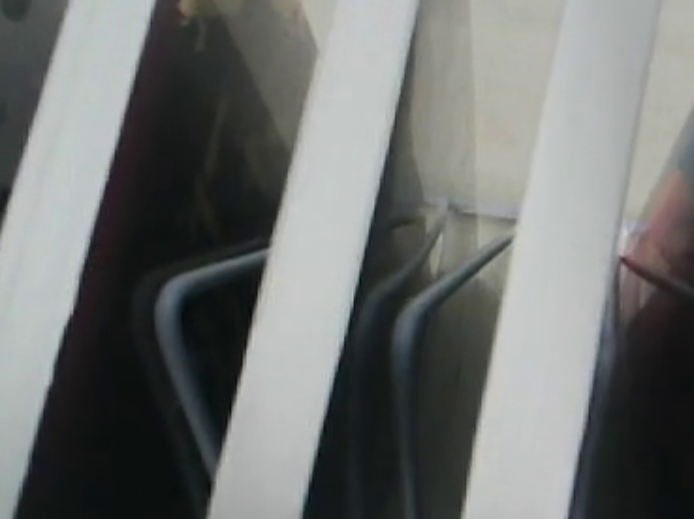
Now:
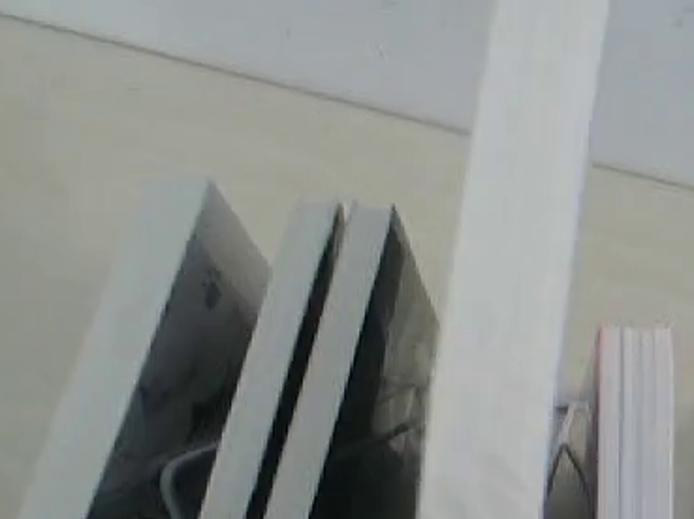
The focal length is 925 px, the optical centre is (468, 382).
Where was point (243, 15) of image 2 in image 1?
out of view
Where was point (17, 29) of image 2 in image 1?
out of view
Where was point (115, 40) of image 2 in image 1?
out of view
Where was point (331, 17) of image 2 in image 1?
out of view
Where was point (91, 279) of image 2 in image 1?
out of view
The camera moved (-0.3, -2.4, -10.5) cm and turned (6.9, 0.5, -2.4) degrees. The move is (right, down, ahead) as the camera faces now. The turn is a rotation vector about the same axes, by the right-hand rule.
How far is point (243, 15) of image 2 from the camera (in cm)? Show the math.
In image 1: out of view, so can't triangulate
Depth by eye ≈ 47.8 cm
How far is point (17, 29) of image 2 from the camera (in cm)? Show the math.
In image 1: out of view, so can't triangulate
Depth by eye ≈ 55.9 cm
